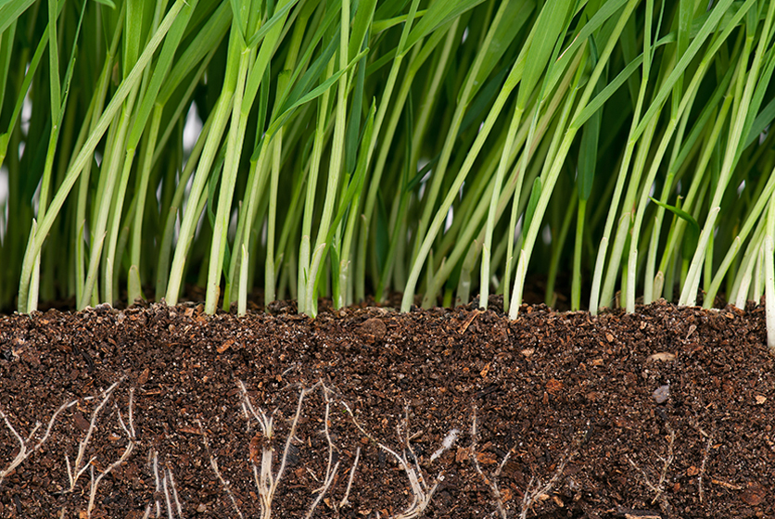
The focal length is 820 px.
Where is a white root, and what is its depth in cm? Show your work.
Pixel: (86, 439)
Opposite edges: (68, 491), (120, 378)
Span in the image = √((120 − 68)² + (491 − 378)²) = 124 px
Actual span ≈ 2.6 cm
Distance from the camera = focal length × actual span ÷ span in the image = 820 × 2.6 ÷ 124 = 17.2 cm
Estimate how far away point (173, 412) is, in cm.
17.2
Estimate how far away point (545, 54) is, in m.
0.17
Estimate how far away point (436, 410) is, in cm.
17.4
